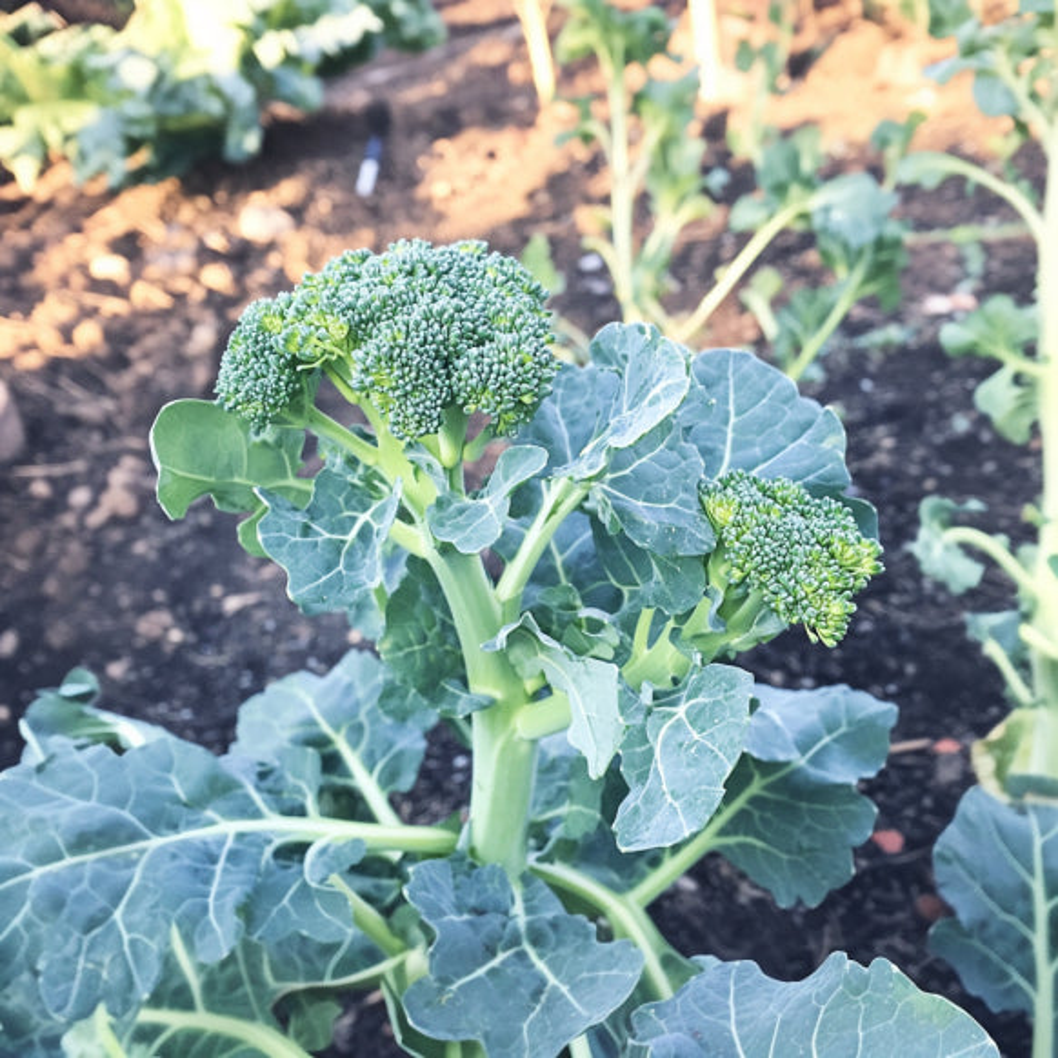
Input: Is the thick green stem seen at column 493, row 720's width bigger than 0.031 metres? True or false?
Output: False
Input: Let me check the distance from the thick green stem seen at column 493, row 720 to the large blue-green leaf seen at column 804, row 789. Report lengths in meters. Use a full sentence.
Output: The 3D distance between the thick green stem seen at column 493, row 720 and the large blue-green leaf seen at column 804, row 789 comes to 0.140 metres.
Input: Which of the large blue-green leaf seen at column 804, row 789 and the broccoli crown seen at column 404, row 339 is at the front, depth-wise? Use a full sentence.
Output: Looking at the large blue-green leaf seen at column 804, row 789 and the broccoli crown seen at column 404, row 339, what sits nearer the lens is the broccoli crown.
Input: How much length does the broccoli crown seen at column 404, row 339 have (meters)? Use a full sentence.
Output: The real-world length of the broccoli crown seen at column 404, row 339 comes to approximately 0.107 metres.
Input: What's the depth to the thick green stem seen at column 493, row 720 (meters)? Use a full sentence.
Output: Along the camera's viewing axis, the thick green stem seen at column 493, row 720 is 0.625 metres out.
